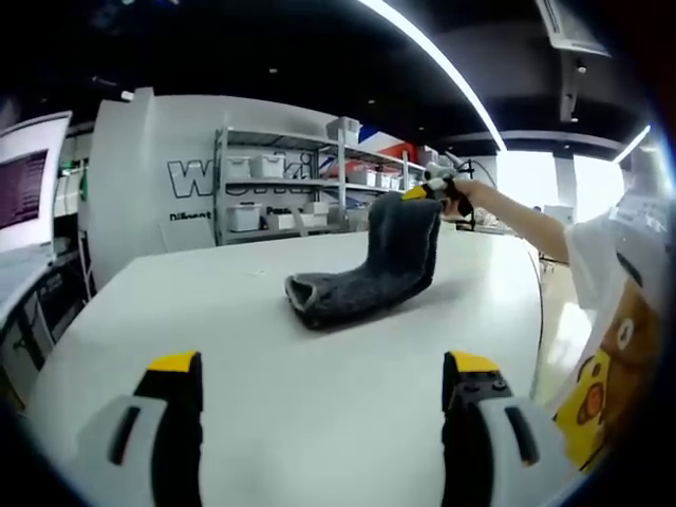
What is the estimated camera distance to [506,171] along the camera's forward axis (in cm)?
430.2

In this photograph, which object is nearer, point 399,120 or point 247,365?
point 247,365

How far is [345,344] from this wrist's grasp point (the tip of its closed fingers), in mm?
144

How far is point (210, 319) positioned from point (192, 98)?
289.5 cm

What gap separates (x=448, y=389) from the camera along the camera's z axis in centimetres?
8.2

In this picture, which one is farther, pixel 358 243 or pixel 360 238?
pixel 360 238

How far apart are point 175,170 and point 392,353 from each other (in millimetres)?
2620

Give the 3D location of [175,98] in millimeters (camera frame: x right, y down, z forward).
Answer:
(-1874, -1844, 1608)

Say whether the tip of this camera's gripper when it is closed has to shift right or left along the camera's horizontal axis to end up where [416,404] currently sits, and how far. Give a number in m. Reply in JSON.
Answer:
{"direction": "right", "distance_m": 0.073}

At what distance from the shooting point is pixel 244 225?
224.1 centimetres

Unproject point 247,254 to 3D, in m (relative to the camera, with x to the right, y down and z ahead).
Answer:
(-0.348, -0.006, 0.844)

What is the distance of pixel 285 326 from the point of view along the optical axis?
296mm

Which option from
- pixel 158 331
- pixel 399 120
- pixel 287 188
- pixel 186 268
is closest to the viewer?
pixel 158 331

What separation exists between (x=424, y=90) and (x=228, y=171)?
12.048ft

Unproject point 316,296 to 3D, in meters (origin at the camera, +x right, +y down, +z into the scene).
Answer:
(-0.025, 0.055, 0.299)

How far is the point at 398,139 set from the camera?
4770 millimetres

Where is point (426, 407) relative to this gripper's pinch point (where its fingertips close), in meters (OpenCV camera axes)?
(0.080, 0.078, 0.021)

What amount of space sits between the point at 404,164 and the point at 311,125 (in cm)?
202.8

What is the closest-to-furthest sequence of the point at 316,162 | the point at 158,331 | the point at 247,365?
1. the point at 247,365
2. the point at 158,331
3. the point at 316,162

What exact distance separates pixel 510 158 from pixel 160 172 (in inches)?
282.13

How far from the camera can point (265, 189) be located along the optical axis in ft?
8.68

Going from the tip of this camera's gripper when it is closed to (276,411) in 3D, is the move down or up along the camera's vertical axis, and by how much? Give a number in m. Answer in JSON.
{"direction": "down", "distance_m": 0.079}

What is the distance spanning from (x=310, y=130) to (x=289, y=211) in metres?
1.45

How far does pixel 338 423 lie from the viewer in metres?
0.14

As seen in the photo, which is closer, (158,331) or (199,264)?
(158,331)

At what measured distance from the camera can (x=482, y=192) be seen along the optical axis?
396mm

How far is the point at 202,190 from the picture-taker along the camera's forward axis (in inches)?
82.55
